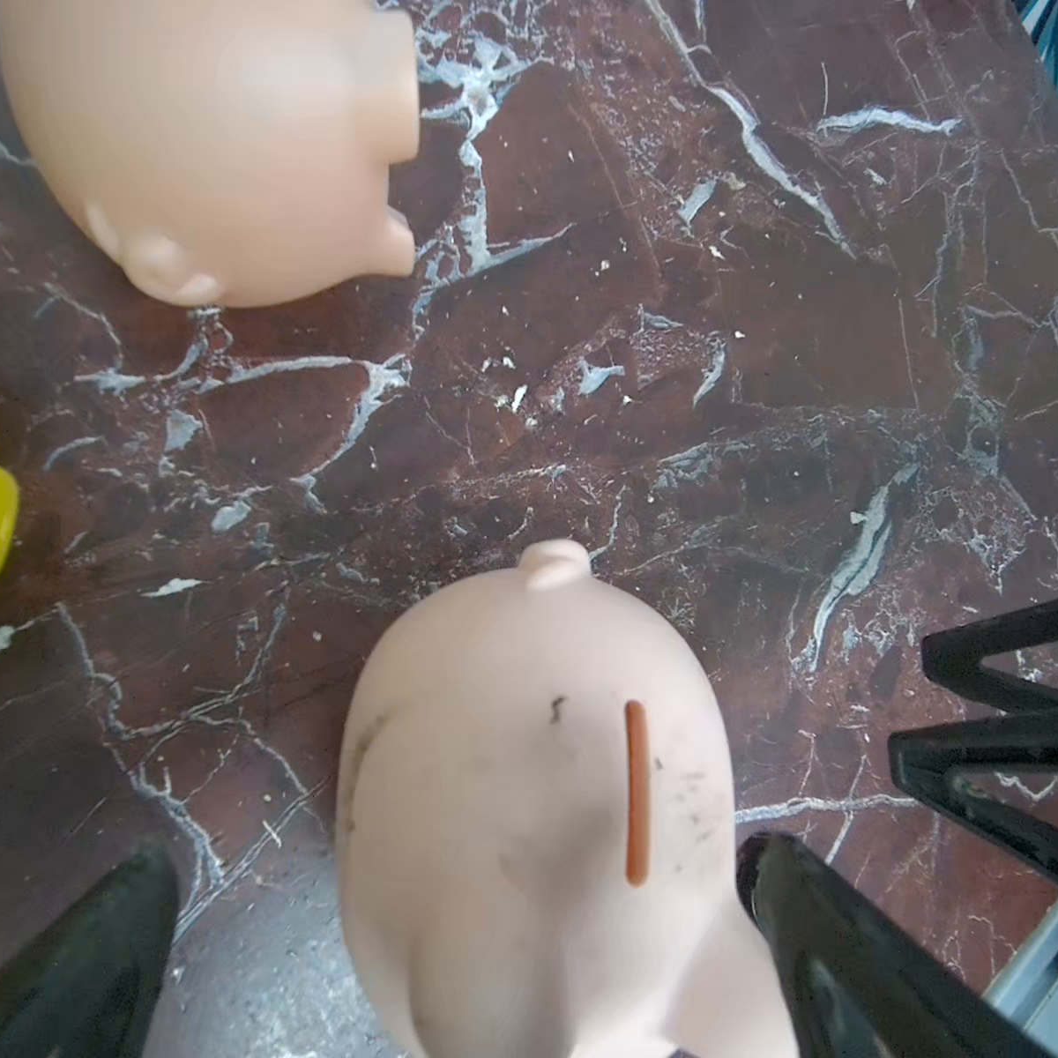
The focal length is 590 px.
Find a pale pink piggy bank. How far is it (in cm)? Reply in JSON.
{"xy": [218, 122], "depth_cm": 13.1}
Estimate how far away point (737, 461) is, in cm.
27.2
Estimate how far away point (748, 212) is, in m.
0.303
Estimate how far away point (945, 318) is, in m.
0.337
